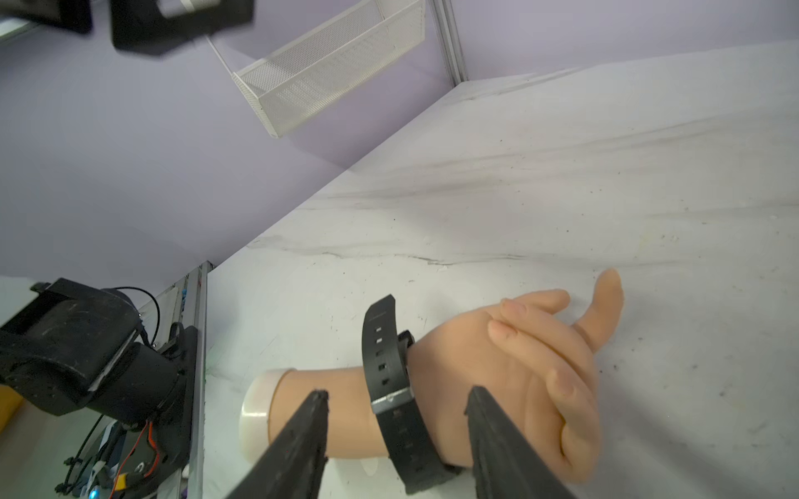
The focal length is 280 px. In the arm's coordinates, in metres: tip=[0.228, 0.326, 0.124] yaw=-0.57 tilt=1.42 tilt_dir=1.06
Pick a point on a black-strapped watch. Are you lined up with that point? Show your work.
Black-strapped watch: at (423, 472)
Spot straight below the gripper: below the picture
Offset right in the picture ~ -0.015 m
Offset up in the picture ~ 0.003 m
Picture right, in the arm's axes = (cos(yaw), sin(yaw)) = (cos(-0.57), sin(-0.57)) = (0.842, -0.540)
Picture up, in the arm's axes = (-sin(yaw), cos(yaw)) = (0.540, 0.842)
Move = offset right * picture right + offset up * picture up = -0.015 * (0.842, -0.540) + 0.003 * (0.540, 0.842) = (-0.011, 0.011) m
Target = tip + move = (0.228, 0.326) + (-0.011, 0.011) = (0.217, 0.337) m
Distance to move = sqrt((-0.011)**2 + 0.011**2) = 0.016 m
Lined up (within 0.02 m)? 0.016 < 0.02, so yes
